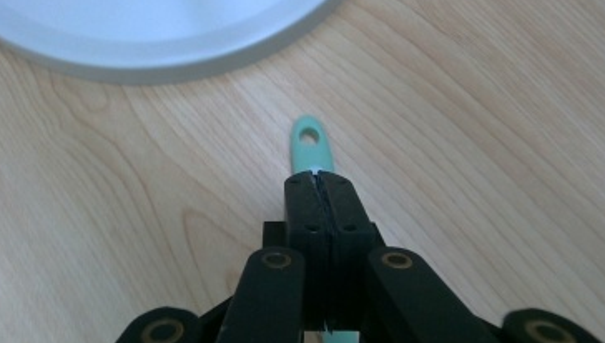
Operator: Estimate the camera's range to the spot at pixel x=100, y=263. In centimetres, please.
Robot: 12.4 cm
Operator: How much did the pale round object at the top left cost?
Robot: I can't tell its price from a photo.
Operator: Find out if the thin mint-green handle at x=313, y=144 is farther than 26 cm from the camera
Yes or no?
Robot: No
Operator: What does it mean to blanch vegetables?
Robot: Boil briefly, then cool in ice water.
Operator: Distance of the spot at pixel x=32, y=175 from camera < 5.6 cm? Yes or no?
Robot: No
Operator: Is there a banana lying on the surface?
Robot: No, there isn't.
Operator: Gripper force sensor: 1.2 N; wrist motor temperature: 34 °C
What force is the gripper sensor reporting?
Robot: The gripper force sensor reads 1.2 N.
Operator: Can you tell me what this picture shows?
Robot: A black gripper is closed around a teal object with a hole in its end, above a light wood-grain surface with part of a pale round object at the top left.
